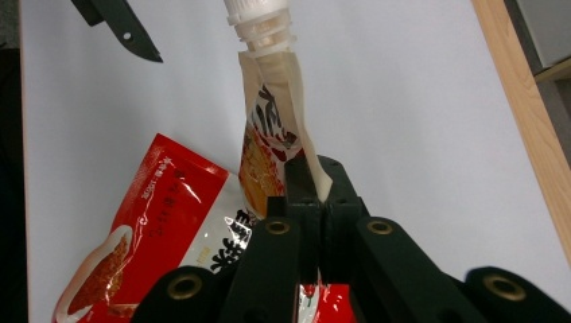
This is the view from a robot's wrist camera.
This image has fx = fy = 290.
Of the two, the pouch near [270, 135] and the surface at [63, 59], the farther is the surface at [63, 59].
distance from the surface at [438, 45] to the pouch near [270, 135] is roughly 338mm
Of the two, the surface at [438, 45] and the surface at [295, 116], the one nearest the camera is the surface at [295, 116].
Between the surface at [550, 260] and the surface at [63, 59], the distance is 516mm.
